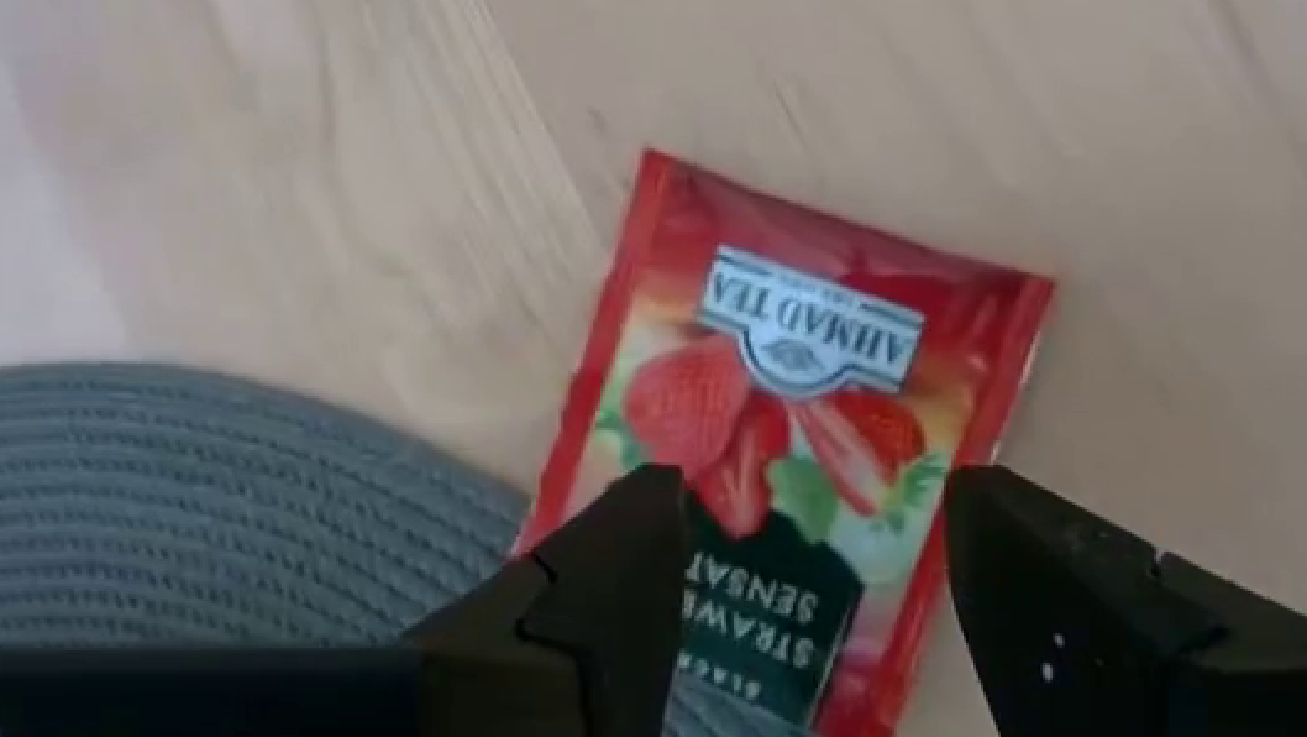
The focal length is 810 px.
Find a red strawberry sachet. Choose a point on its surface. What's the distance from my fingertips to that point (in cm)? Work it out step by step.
Where the fingertips would meet: at (817, 484), depth ≈ 10.9 cm
Red strawberry sachet: at (809, 352), depth ≈ 11.6 cm
Ahead = object depth - fingertip depth = 11.6 - 10.9 = 0.7 cm
Right of the fingertips ≈ 0.0 cm
Down from the fingertips ≈ -1.8 cm
Straight-line distance = √(ahead² + right² + down²) = √(0.7² + 0.0² + (-1.8)²) = 1.9 cm
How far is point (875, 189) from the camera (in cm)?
11.7
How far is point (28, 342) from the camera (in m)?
0.154
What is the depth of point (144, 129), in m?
0.146
